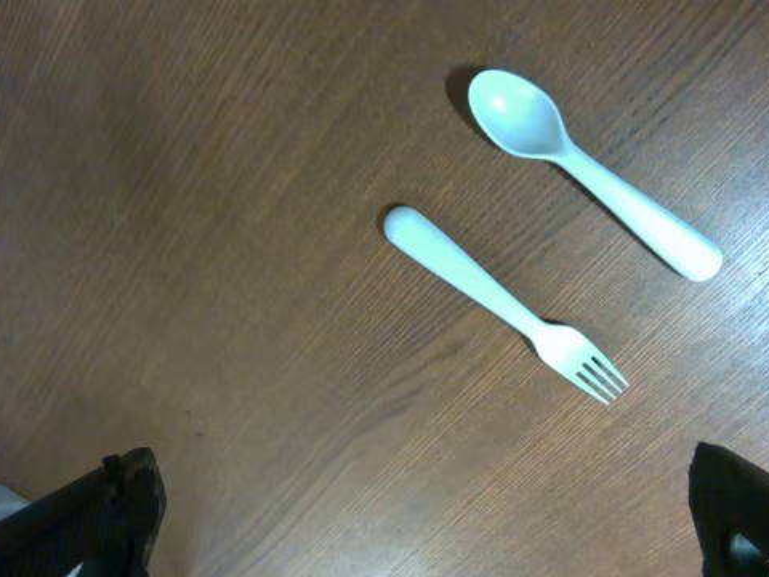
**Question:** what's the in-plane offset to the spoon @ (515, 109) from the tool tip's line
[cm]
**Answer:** Right: 5.0 centimetres, then up: 4.4 centimetres

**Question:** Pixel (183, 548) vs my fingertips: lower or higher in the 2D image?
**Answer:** Lower

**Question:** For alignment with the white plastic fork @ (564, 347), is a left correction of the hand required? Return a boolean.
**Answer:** False

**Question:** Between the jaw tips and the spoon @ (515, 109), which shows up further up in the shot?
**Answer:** The spoon @ (515, 109)

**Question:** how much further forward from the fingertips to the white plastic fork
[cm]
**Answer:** 18.0 centimetres

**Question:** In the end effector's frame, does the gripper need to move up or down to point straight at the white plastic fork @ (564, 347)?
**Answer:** Down

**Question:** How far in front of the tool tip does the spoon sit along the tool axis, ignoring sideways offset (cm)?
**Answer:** 20.1 centimetres

